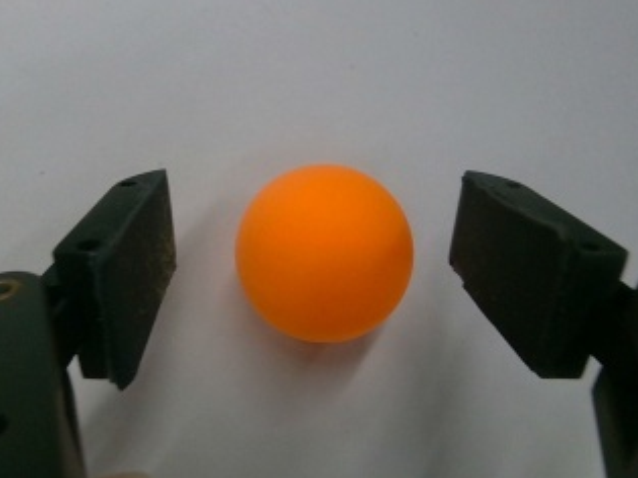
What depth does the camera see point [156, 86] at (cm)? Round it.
13 cm from the camera.
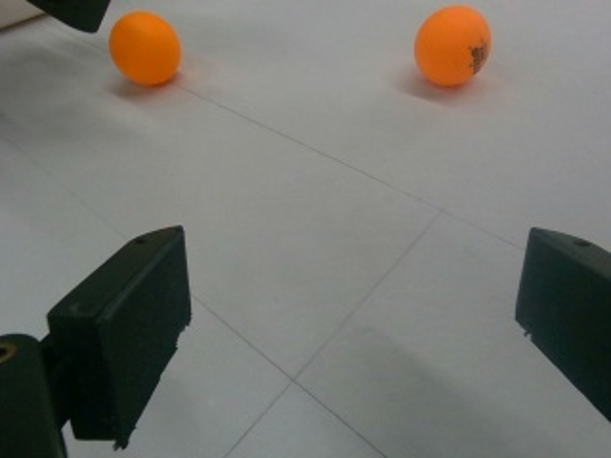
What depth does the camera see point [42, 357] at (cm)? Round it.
6 cm from the camera.
